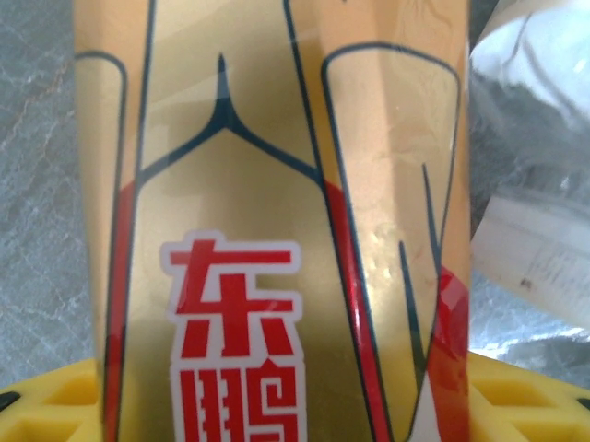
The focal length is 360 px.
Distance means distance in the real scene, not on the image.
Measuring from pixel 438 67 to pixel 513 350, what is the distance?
3.53 inches

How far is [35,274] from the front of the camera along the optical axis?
0.399 ft

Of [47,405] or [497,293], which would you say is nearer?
[47,405]

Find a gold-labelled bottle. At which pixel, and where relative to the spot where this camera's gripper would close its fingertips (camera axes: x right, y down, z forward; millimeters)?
(277, 230), offset (-3, -33, -39)

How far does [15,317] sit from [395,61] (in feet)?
0.476

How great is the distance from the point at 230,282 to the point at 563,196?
0.197ft

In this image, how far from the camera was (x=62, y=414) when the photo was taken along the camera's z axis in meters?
0.057

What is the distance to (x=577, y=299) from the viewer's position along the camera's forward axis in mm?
61

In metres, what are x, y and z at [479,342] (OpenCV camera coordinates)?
(0.056, 0.036, 0.106)

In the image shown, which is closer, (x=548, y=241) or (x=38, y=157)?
(x=548, y=241)

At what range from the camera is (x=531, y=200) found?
68 mm

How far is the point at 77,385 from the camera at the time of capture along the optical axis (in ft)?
0.215

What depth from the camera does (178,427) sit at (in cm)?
5.3

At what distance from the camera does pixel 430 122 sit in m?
0.057

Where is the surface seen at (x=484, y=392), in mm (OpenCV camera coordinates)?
(35, 31, 64)

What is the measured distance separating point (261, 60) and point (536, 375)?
7.5cm

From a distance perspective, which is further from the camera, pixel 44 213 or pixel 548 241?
pixel 44 213

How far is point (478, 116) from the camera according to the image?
0.096 metres
